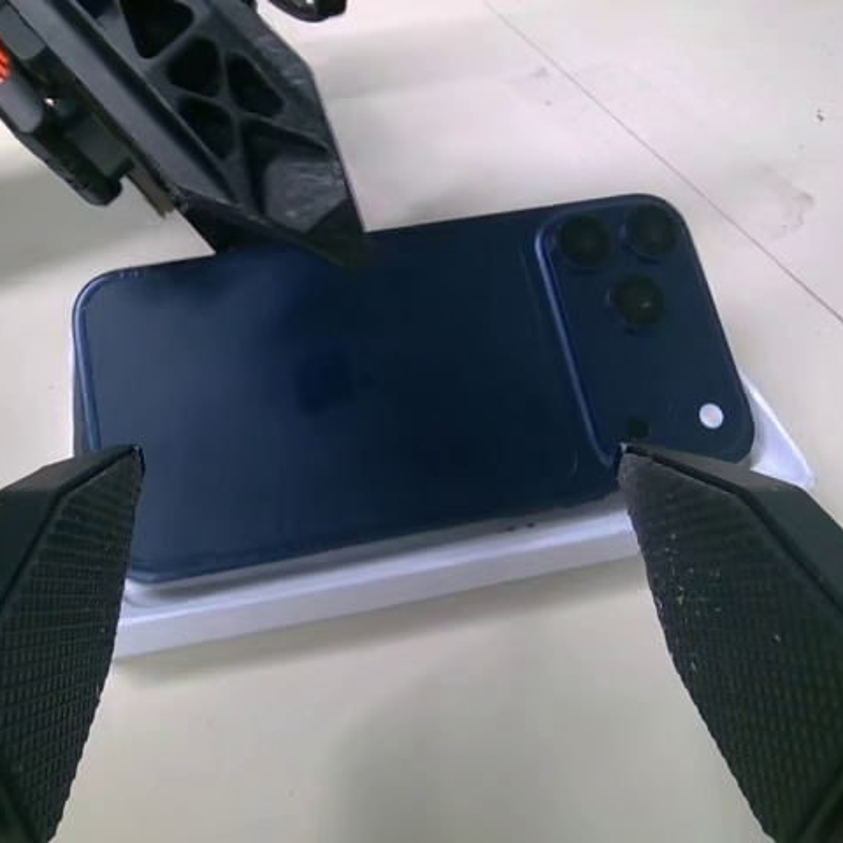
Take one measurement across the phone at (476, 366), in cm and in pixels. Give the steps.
Actual size ~ 16.0 cm
Edges: (76, 438), (719, 323)
Size in pixels = sqrt((719 - 76)**2 + (438 - 323)**2) = 653 px
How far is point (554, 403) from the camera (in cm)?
16.3
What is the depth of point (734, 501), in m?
0.07
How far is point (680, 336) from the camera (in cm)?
17.2
